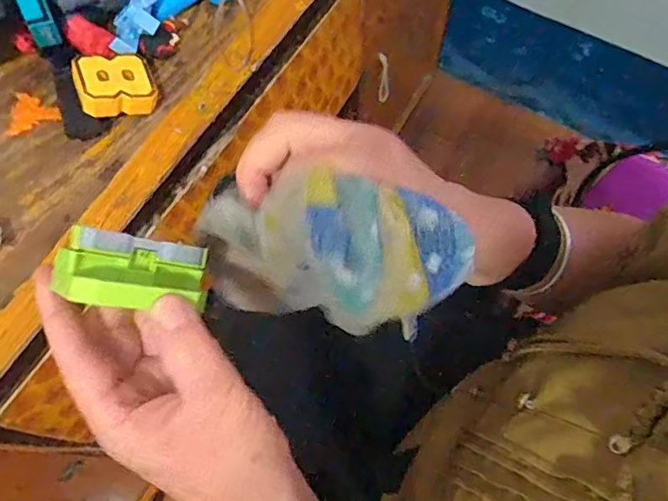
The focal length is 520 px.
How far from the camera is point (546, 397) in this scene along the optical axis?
29.9 centimetres

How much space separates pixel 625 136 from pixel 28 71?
1.431 m

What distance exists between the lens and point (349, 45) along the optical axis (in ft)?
2.055

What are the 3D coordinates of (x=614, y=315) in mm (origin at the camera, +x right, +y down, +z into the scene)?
(169, 39, 314)

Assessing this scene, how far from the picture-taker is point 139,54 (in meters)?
0.462

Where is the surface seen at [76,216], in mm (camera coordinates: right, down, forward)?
(-210, -28, 424)

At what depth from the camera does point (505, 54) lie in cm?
137.9

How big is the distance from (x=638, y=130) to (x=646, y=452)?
1397 mm

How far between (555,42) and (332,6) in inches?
38.04

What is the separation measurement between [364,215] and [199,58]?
0.341 metres

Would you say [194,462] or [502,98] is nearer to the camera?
[194,462]

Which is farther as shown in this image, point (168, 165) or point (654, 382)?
point (168, 165)

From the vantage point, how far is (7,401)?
0.411m

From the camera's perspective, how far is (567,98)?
1.415m

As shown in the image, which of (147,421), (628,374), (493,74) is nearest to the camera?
(147,421)

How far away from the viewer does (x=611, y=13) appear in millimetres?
1174

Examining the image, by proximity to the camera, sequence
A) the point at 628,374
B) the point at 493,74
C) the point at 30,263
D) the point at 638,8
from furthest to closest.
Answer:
the point at 493,74 > the point at 638,8 > the point at 30,263 > the point at 628,374

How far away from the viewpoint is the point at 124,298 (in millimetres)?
215

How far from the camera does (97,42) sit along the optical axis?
0.453 metres

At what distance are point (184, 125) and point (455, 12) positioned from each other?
109.4cm

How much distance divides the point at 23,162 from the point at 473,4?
118.2cm

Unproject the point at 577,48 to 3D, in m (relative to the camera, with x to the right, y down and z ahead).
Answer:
(0.601, -0.498, 1.284)

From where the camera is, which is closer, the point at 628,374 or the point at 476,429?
the point at 628,374
